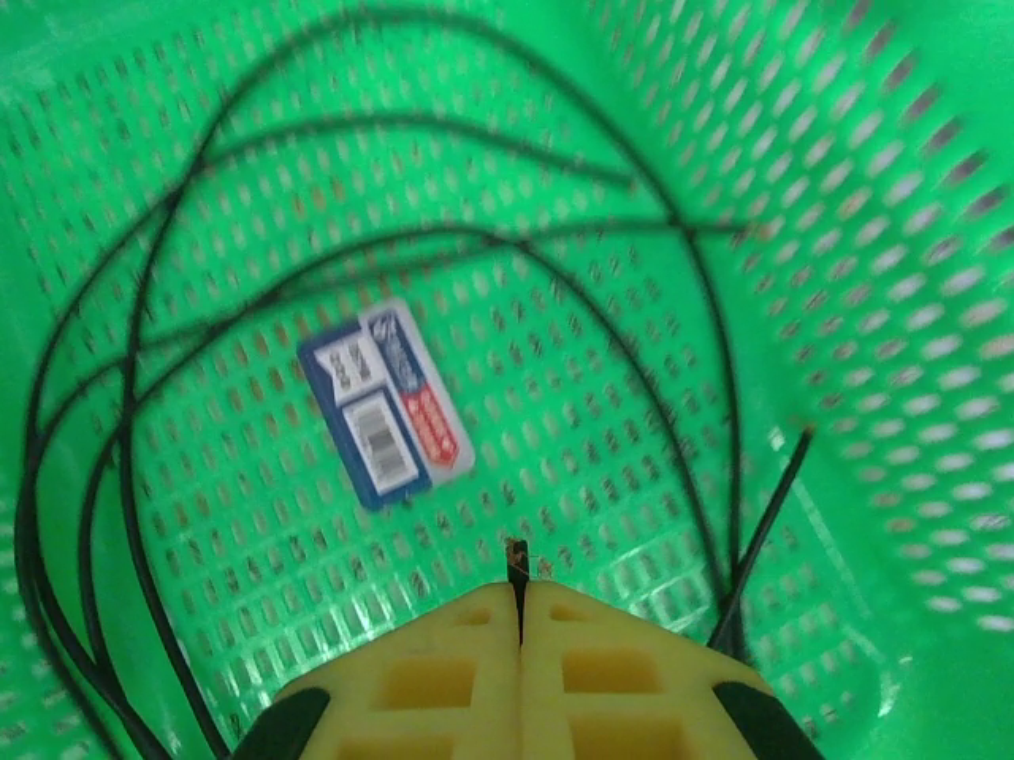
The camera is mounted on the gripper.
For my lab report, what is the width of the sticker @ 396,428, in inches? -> 1.4 in.
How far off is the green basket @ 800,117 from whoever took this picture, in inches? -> 5.4 in.
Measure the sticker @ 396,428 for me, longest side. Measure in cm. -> 5.3 cm.
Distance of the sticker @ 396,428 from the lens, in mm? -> 176 mm.
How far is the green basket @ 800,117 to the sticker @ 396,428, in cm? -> 12.8 cm.
